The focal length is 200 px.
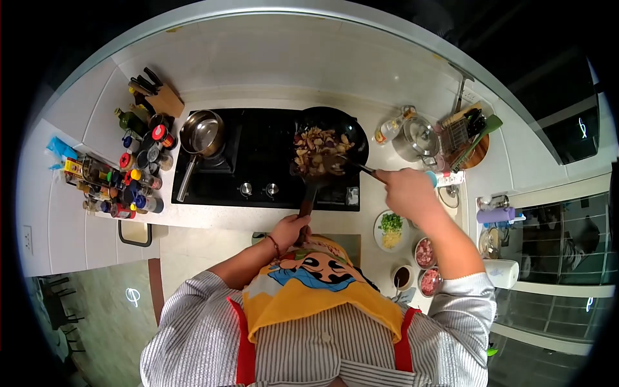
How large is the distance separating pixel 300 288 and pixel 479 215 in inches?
39.99

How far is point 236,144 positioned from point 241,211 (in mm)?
267

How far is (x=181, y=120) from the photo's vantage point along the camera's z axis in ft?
2.277

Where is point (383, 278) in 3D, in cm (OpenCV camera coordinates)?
(26.4, 30.7, 79.2)

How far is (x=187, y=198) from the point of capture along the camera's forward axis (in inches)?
26.61

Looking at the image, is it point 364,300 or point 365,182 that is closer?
point 364,300

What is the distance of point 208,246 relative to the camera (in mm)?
1390

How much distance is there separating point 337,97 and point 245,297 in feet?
2.864

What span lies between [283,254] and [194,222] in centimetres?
45.8

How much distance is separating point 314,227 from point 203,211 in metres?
0.464

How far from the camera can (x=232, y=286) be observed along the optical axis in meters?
0.379

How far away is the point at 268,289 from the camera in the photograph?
0.942ft

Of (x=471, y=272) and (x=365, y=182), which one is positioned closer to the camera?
(x=471, y=272)

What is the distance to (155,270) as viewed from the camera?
4.026 ft

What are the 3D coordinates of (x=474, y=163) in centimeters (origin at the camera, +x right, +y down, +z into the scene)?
(76.4, -22.2, 76.8)

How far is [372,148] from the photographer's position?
2.996 ft

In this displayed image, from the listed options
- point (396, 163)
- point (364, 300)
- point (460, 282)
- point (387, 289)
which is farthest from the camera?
point (396, 163)

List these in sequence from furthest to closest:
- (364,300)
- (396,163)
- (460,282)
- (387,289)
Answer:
1. (396,163)
2. (387,289)
3. (460,282)
4. (364,300)

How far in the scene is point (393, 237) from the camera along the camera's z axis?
2.656 feet

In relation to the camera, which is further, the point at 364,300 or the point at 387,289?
the point at 387,289

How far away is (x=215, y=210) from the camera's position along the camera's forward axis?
2.287 feet

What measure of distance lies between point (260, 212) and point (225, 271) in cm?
34.6

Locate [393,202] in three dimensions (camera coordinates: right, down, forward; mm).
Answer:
(131, -10, 349)
